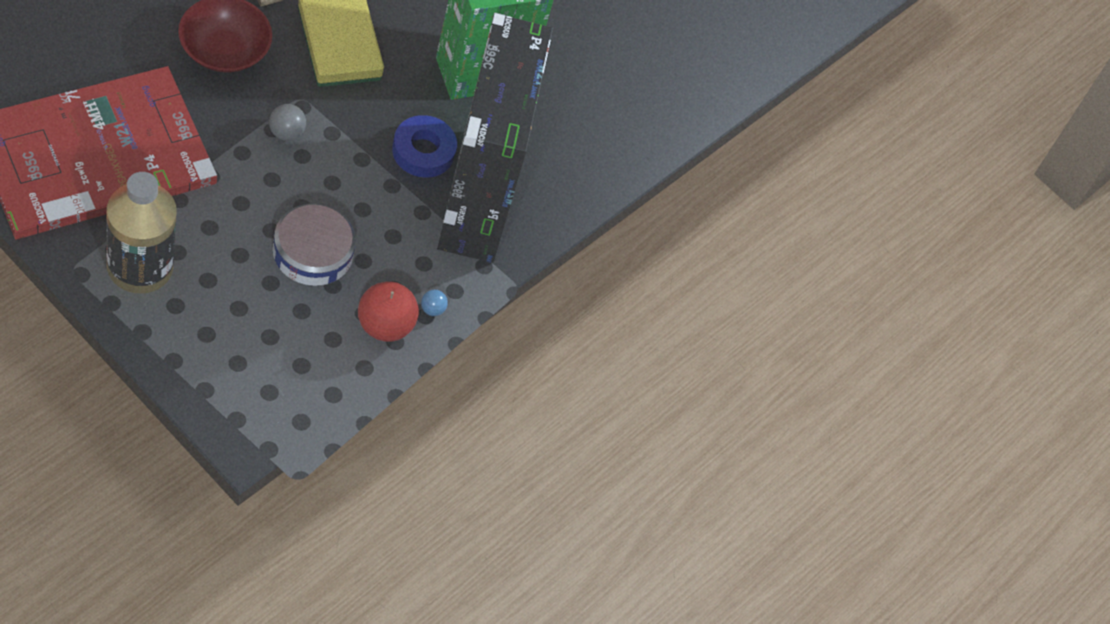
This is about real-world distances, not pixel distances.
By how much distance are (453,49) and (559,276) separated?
876 millimetres

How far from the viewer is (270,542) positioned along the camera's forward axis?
2.955 m

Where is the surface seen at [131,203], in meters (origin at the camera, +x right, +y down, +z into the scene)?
(-0.417, -0.107, 2.163)

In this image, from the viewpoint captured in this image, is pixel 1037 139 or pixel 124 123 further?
pixel 1037 139

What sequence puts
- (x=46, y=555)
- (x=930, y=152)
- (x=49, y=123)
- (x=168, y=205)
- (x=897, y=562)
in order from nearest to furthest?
(x=168, y=205)
(x=49, y=123)
(x=46, y=555)
(x=897, y=562)
(x=930, y=152)

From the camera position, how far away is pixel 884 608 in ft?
10.067

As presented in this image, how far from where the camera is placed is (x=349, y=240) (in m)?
2.303

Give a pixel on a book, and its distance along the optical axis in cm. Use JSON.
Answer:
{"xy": [95, 150], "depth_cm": 232.6}

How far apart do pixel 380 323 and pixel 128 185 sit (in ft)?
0.954

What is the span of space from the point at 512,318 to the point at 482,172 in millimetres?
989

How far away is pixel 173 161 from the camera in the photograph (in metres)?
2.336

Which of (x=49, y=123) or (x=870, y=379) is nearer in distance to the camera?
(x=49, y=123)

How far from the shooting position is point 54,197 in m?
2.289

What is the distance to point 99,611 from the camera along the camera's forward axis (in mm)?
2864

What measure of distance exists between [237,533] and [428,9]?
32.58 inches

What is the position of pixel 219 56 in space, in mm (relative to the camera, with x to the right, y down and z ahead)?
(-371, -282, 2430)

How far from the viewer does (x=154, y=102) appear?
237.0 cm

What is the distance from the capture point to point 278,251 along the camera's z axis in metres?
2.286
